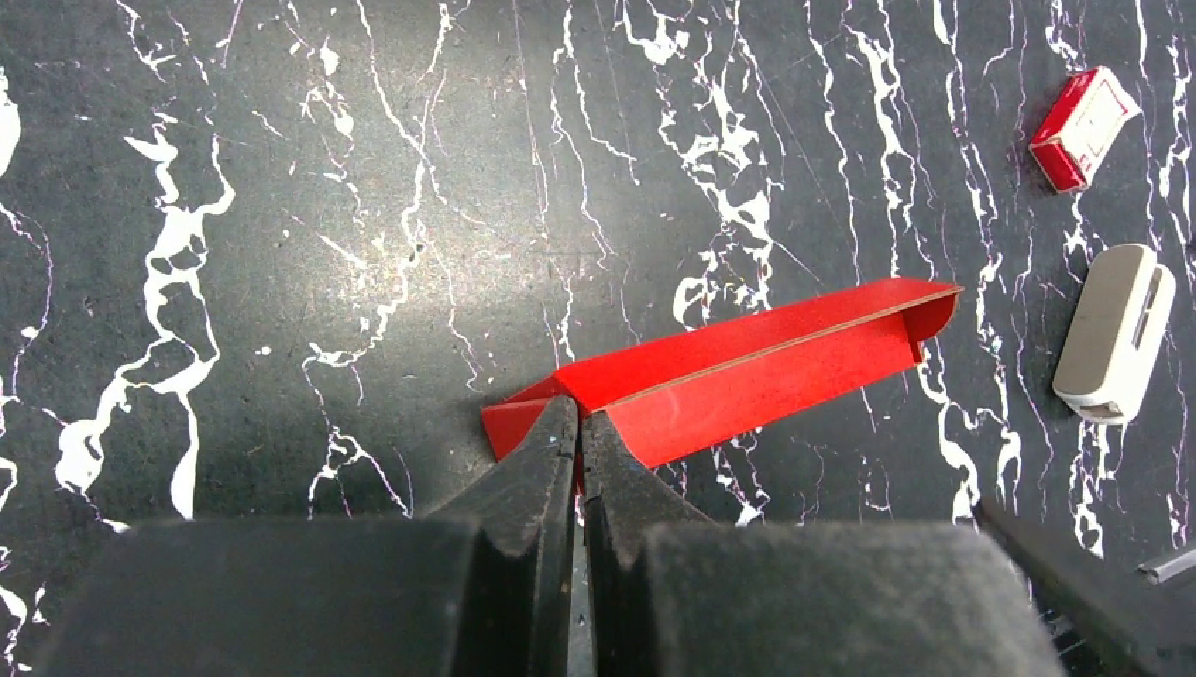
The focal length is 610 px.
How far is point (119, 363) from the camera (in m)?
0.18
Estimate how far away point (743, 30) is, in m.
0.28
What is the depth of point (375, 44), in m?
0.21
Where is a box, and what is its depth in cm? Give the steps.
Location: (1093, 109)
Endpoints: (1052, 107), (1108, 147)
Span in pixels = sqrt((1108 - 1052)**2 + (147 - 107)**2) = 69 px
Real span ~ 4.1 cm
Depth = focal length * real span / span in pixels = 610 * 4.1 / 69 = 36.2 cm
